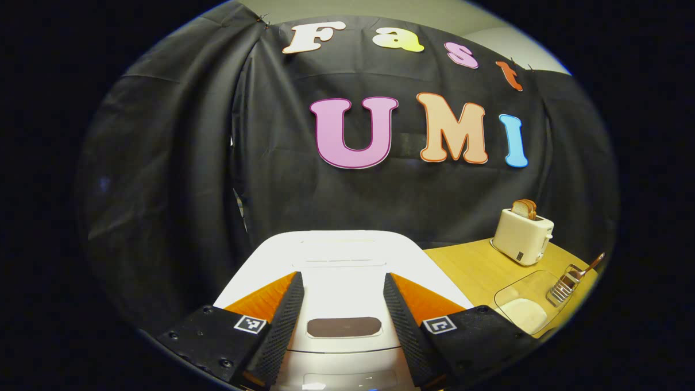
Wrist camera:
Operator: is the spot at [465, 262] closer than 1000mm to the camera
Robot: yes
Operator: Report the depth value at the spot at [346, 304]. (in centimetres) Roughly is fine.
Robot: 13
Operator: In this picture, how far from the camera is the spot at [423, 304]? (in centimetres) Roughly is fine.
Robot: 9
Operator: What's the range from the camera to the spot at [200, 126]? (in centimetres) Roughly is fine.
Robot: 37
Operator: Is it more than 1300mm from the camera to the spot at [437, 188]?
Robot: no
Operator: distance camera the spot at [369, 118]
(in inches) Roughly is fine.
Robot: 22
